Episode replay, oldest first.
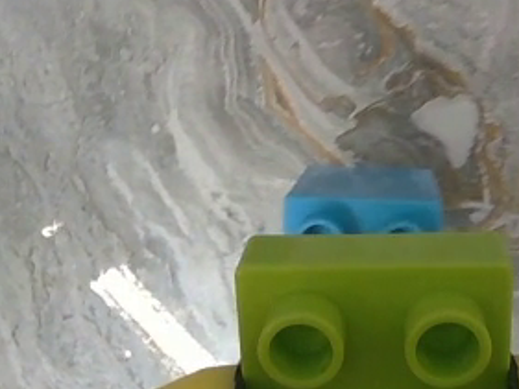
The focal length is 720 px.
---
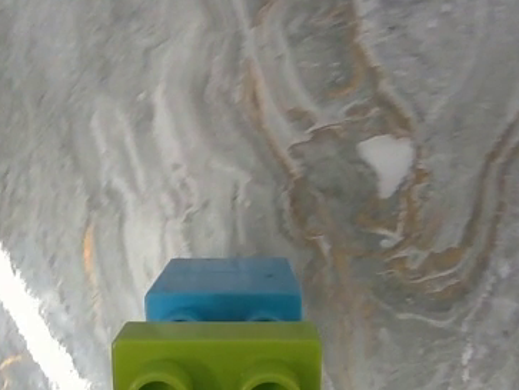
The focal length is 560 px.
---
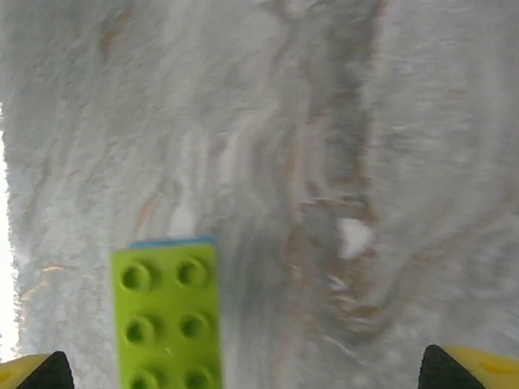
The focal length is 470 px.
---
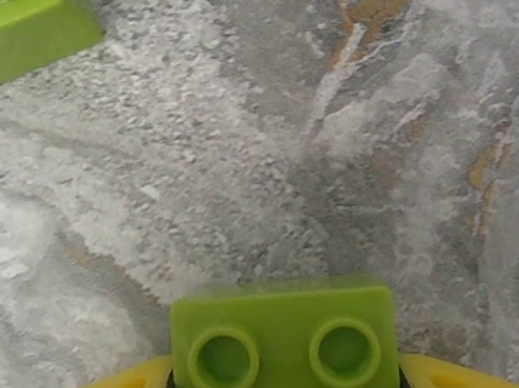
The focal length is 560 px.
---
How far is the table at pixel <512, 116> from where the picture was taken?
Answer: 98 mm
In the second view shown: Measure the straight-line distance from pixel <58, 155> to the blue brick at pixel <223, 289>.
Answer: 113 mm
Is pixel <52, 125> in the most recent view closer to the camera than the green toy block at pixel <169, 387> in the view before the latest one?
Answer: Yes
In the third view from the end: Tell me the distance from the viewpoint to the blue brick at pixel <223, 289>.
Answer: 114 mm
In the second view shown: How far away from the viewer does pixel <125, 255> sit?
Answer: 202 mm
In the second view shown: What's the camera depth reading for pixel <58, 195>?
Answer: 200 mm
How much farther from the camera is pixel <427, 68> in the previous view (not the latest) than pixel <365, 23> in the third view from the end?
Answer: 63 mm
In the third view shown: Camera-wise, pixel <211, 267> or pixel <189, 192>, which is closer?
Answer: Pixel <211, 267>
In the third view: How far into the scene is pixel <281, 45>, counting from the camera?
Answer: 254 mm
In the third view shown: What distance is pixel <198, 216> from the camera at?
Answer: 246 mm
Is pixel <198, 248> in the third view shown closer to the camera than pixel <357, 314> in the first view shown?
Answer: No
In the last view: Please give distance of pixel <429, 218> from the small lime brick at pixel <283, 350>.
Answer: 37 mm
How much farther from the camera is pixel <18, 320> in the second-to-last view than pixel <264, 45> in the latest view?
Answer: 135 mm
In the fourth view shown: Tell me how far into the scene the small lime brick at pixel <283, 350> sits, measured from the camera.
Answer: 78 mm
